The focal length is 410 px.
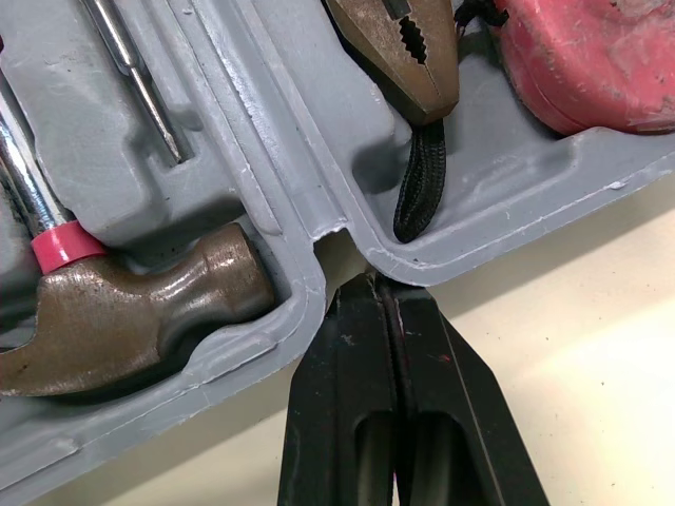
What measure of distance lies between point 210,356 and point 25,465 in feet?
0.13

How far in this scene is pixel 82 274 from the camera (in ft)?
0.28

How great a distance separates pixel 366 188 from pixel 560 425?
0.08m

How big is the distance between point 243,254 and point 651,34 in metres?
0.09

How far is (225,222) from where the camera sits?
0.10m

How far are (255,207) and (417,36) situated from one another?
0.05m

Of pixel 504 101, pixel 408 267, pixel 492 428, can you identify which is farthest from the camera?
pixel 504 101

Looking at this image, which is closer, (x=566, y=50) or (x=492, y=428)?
(x=492, y=428)

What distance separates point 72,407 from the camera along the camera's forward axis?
0.287 feet

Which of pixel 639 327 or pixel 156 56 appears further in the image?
pixel 639 327

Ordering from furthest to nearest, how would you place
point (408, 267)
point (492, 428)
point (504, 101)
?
point (504, 101)
point (408, 267)
point (492, 428)

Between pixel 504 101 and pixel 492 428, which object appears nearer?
pixel 492 428

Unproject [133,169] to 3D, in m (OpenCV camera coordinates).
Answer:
(-0.042, -0.018, 0.085)

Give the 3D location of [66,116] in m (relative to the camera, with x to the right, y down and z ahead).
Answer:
(-0.056, -0.029, 0.085)

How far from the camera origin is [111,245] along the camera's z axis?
89mm

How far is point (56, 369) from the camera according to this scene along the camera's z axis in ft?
0.27

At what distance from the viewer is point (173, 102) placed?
86 millimetres

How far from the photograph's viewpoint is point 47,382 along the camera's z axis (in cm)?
8.1

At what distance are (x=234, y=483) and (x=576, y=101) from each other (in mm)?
129

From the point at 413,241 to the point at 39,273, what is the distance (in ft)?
0.26

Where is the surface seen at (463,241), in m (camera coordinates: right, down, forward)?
(0.025, -0.003, 0.082)

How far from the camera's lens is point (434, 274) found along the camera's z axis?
7.9 cm

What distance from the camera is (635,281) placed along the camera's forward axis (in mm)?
112
